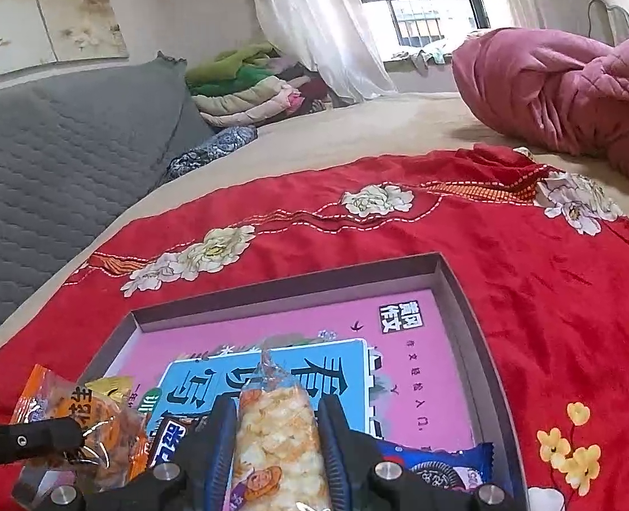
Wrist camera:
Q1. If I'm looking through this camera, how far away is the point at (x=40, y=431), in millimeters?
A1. 112

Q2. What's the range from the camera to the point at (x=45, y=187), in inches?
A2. 27.3

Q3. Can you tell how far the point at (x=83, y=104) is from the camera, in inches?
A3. 35.5

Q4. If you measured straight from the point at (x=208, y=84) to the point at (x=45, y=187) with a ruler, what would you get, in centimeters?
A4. 122.2

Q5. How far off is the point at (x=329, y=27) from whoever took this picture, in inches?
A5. 84.9

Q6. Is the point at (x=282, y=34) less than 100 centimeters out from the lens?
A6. nope

